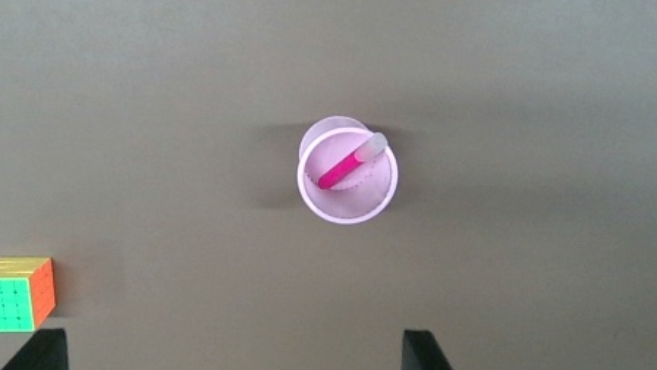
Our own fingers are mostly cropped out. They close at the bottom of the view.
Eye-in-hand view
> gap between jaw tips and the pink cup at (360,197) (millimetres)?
approximately 424 mm
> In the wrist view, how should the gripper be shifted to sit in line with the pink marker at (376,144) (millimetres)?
right by 102 mm, up by 39 mm
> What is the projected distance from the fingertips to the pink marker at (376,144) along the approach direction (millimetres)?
approximately 341 mm
